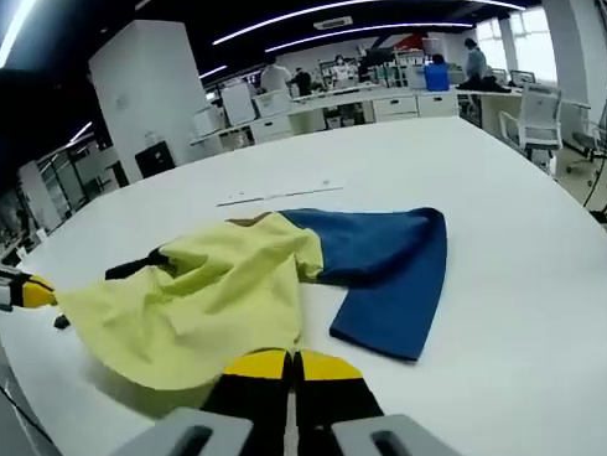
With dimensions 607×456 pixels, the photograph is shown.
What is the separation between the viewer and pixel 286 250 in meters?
0.315

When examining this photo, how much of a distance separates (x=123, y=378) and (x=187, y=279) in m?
0.151

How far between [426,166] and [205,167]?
33.56 inches

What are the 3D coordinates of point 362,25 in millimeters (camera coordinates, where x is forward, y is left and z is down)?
(4652, -1465, -4723)

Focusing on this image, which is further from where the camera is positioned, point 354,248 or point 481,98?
point 481,98

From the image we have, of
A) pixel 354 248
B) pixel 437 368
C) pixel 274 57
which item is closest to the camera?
pixel 437 368

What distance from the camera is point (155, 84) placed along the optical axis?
223.3cm

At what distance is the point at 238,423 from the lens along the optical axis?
0.178 feet

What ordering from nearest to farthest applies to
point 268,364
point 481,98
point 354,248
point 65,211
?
point 268,364, point 354,248, point 481,98, point 65,211

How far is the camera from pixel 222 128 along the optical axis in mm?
2450

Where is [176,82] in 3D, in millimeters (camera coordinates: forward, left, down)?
(2500, 1490, -1753)

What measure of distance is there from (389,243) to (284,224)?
15.1 cm

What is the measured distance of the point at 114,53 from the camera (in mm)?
1912

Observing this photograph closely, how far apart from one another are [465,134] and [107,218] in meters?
1.312

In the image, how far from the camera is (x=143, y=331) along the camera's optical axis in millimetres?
191

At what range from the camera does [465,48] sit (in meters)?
4.093

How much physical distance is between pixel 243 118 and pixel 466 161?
87.82 inches

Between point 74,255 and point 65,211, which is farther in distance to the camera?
point 65,211

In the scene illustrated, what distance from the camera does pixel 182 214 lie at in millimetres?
595

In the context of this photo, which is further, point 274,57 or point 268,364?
point 274,57

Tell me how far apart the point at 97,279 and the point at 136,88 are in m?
2.766

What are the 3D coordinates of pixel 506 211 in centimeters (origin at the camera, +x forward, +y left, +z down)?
(30.4, -30.4, -2.4)

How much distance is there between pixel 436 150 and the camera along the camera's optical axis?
0.573 m
